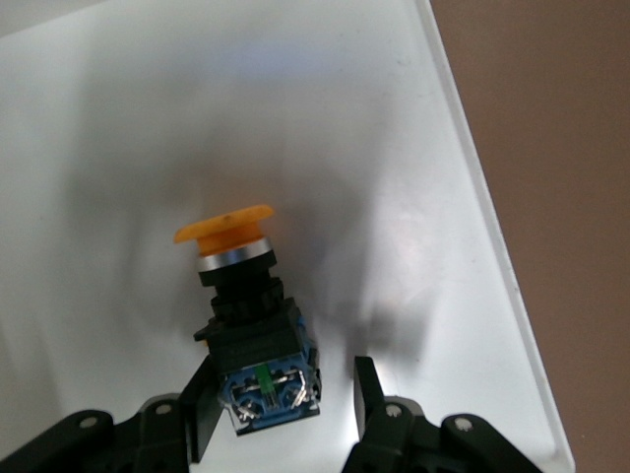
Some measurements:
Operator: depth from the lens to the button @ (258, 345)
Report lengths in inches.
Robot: ~5.4in
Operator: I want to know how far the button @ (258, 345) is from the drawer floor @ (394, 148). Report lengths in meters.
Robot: ~0.098m
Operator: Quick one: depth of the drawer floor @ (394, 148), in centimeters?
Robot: ~16.4cm
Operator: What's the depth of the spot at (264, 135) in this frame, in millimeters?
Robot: ~166mm
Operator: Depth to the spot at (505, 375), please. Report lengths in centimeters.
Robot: ~16.4cm
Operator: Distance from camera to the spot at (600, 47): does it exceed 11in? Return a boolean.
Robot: false
